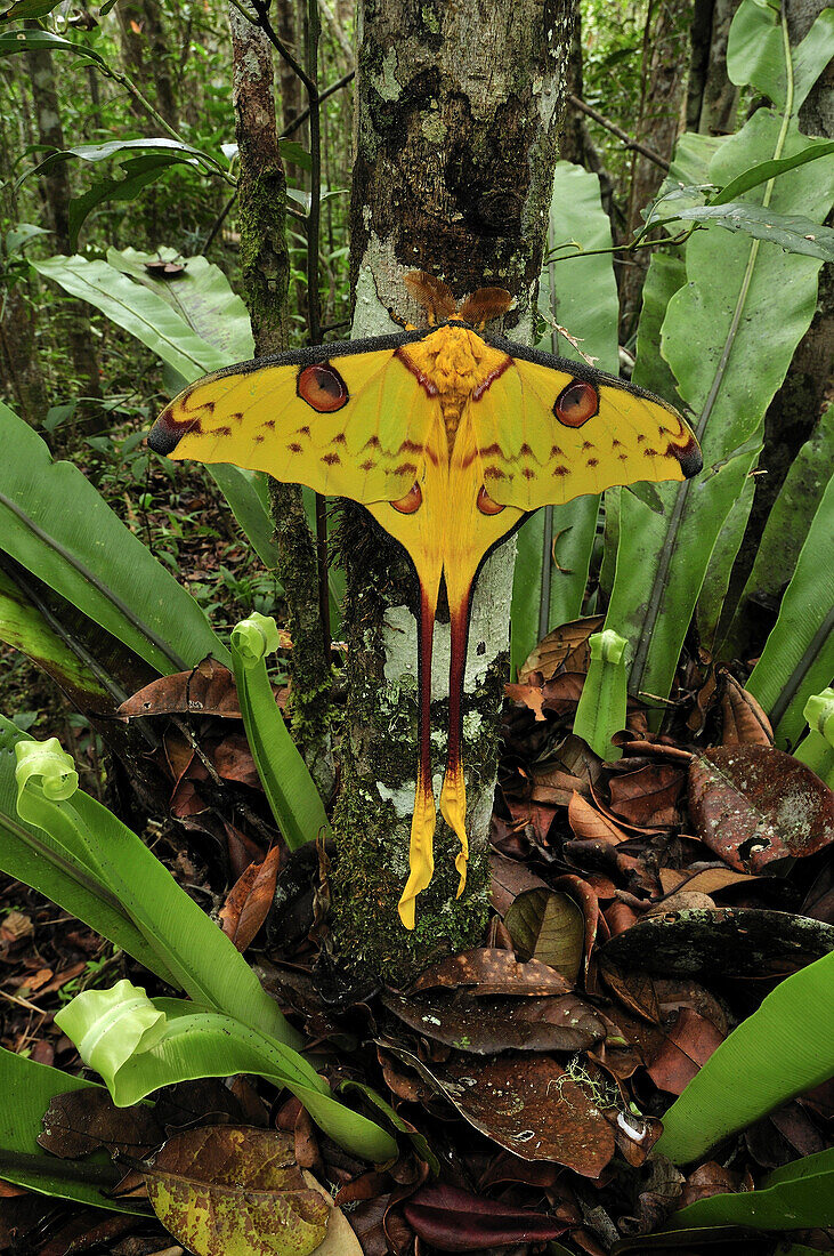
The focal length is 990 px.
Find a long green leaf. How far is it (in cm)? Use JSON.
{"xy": [727, 401], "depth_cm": 52.6}
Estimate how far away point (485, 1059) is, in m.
0.352
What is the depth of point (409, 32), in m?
0.281
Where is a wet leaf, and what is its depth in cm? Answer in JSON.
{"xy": [525, 1108], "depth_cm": 33.7}
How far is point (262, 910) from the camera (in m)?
0.396
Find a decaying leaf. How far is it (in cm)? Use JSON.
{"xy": [501, 1021], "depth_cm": 35.7}
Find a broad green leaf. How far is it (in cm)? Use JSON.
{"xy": [597, 338], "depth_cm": 55.4}
